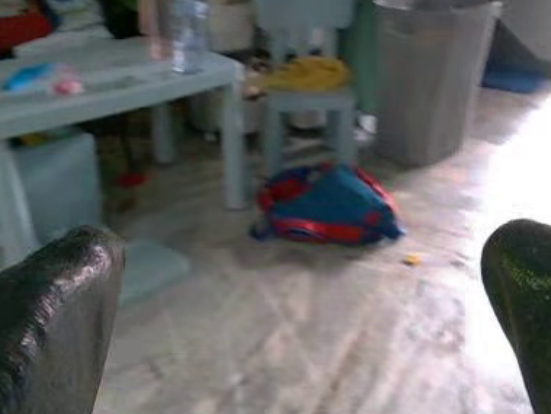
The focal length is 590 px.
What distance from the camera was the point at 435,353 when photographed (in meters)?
1.257

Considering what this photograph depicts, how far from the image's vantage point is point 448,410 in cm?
112.8

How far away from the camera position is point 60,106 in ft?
4.299

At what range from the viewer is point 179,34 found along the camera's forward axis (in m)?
1.473

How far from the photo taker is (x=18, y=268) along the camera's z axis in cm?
7.8

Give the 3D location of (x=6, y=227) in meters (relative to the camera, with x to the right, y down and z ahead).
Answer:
(-0.616, 0.046, 1.327)

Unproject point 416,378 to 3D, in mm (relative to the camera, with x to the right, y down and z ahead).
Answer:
(284, 346, 1195)

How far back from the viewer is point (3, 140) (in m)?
1.255

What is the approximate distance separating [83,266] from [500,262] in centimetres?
6.5

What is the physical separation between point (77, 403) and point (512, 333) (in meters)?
0.067

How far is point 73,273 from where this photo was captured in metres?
0.079

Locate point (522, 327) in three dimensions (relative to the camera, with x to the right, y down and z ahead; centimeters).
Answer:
(3.7, 1.8, 9.0)

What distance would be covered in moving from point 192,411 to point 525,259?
3.616 feet

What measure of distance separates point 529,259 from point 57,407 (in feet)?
0.227

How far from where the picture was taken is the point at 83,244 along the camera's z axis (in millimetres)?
87

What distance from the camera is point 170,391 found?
3.763 feet
